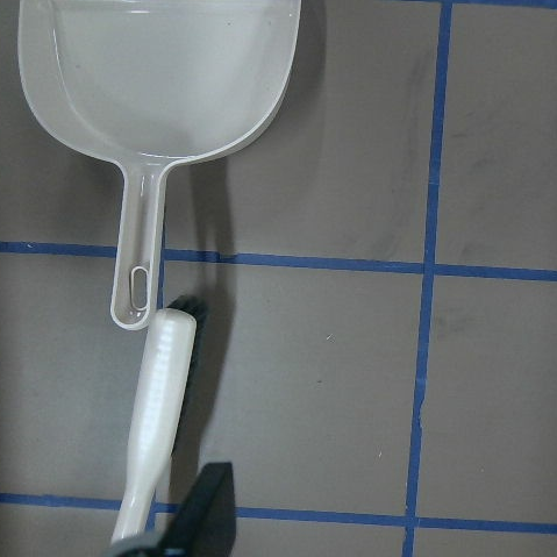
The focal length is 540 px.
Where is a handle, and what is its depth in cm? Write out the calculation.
Location: (141, 222)
Edge pixels: (131, 329), (146, 165)
Apparent size = √((146 − 131)² + (329 − 165)²) = 165 px
Actual size ≈ 12.7 cm
Distance = focal length × actual size / apparent size = 540 × 12.7 / 165 = 41.6 cm
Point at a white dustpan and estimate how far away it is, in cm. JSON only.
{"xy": [151, 86], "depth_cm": 47.3}
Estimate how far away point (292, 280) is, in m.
0.488
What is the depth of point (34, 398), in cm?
49.7
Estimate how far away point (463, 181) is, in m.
0.481
